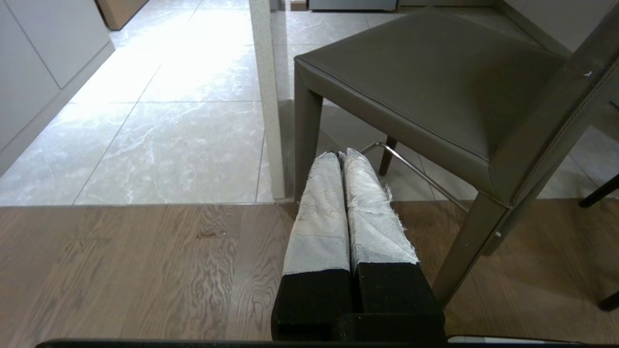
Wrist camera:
Q: Estimate the camera's range to the grey stool at (x=438, y=97).
A: 0.47 meters from the camera.
Q: Quick check: how far is the grey stool at (x=438, y=97) from the spot at (x=150, y=196)?
A: Estimated: 0.95 meters.
Q: So how far away from us is the spot at (x=171, y=117) in this picture?
A: About 1.36 meters from the camera.
Q: When you look at this picture and think about how far things are from the camera, which would you say is nearer, the spot at (x=150, y=196) or the spot at (x=267, y=22)?
A: It looks like the spot at (x=267, y=22) is nearer.
Q: At what distance from the camera does the spot at (x=133, y=193) appear?
A: 1.06 meters, roughly.
Q: So how far away from us is the spot at (x=98, y=149) in this picture?
A: Roughly 1.22 meters from the viewpoint.
Q: Looking at this photo, what's the depth of the spot at (x=555, y=228)?
A: The camera is 0.98 meters from the spot at (x=555, y=228).
Q: how far is the spot at (x=267, y=22) from the spot at (x=171, y=117) in real life
A: They're about 0.88 meters apart.
